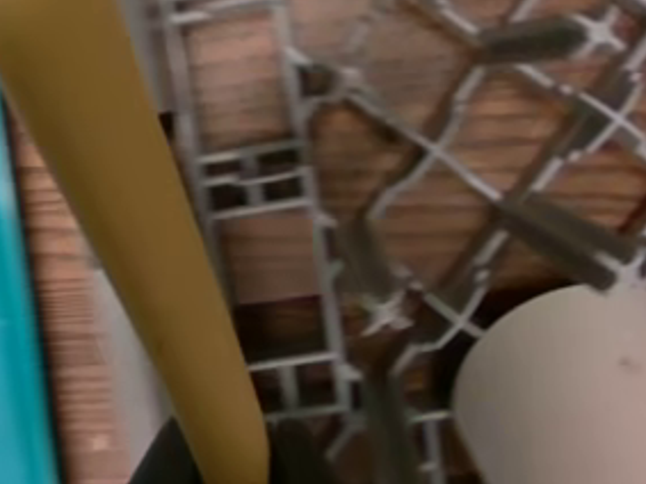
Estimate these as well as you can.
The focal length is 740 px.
distance camera the spot at pixel (599, 197)
Give it in m. Leave out the unit.
Answer:
0.25
Depth to the spot at pixel (160, 466), please. Give it in m. Leave out the unit.
Answer:
0.08
Using depth, how far is the spot at pixel (501, 402) from the spot at pixel (599, 197)? Give it in m. Leave out the unit.
Answer:
0.08
Roughly how far is the spot at pixel (471, 208) from the spot at pixel (160, 466) in the actual scene? Give it in m. Leave out the unit.
Answer:
0.19
